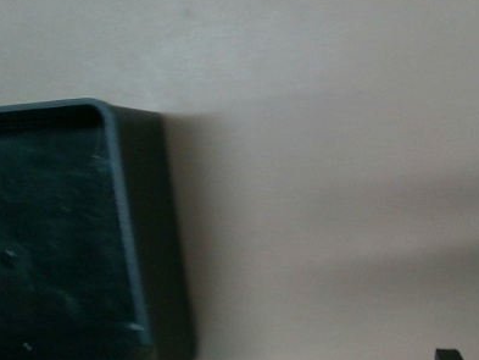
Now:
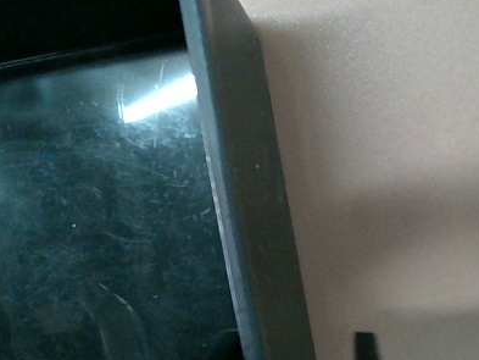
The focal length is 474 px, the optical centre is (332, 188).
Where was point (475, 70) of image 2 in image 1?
[264, 154]
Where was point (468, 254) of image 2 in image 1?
[259, 242]
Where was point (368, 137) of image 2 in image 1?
[212, 182]
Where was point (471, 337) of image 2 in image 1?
[259, 282]
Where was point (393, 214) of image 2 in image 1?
[223, 220]
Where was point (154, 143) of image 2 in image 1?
[106, 175]
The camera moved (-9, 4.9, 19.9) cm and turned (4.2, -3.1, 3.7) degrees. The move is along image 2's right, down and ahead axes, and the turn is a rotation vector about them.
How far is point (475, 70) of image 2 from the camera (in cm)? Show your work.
Match in image 1: (264, 154)
Lens distortion: small
Corrected for the turn = (264, 154) rotated by (-4.2, 3.1, -3.7) degrees = (289, 192)
Parallax in x = 289 − 475 = -186 px
Pixels from centre = 289 − 332 = -43 px
Depth = (focal length × move right − pixels from centre × move ahead) ÷ parallax = (474 × (-9) − (-43) × 19.9) ÷ (-186) = (-4266 − (-855.7)) ÷ (-186) = -3410.3 ÷ (-186) = 18.3 cm
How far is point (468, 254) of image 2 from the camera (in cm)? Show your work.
Match in image 1: (259, 242)
Lens distortion: small
Corrected for the turn = (259, 242) rotated by (-4.2, 3.1, -3.7) degrees = (289, 281)
Parallax in x = 289 − 468 = -179 px
Pixels from centre = 289 − 332 = -43 px
Depth = (focal length × move right − pixels from centre × move ahead) ÷ parallax = (474 × (-9) − (-43) × 19.9) ÷ (-179) = (-4266 − (-855.7)) ÷ (-179) = -3410.3 ÷ (-179) = 19.1 cm
